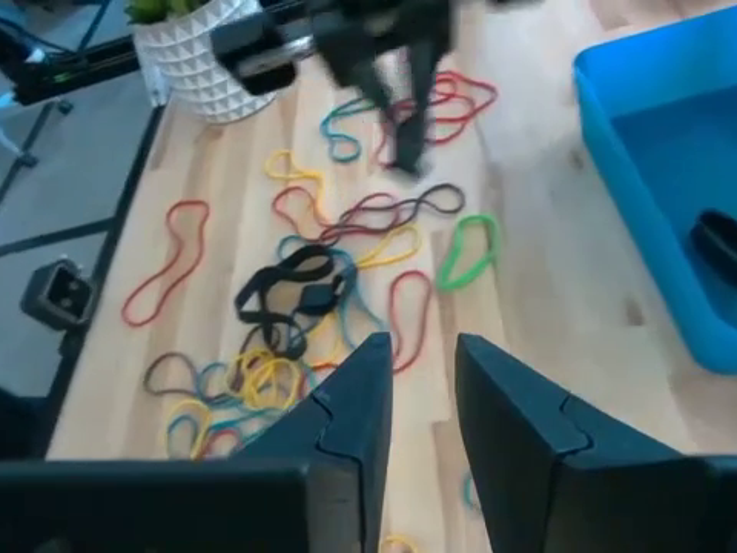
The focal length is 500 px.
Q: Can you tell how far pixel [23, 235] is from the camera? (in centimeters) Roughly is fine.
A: 213 cm.
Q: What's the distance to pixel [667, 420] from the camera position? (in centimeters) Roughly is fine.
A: 28 cm.
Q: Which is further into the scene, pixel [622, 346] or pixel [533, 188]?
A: Pixel [533, 188].
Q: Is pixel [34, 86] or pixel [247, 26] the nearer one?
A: Pixel [247, 26].
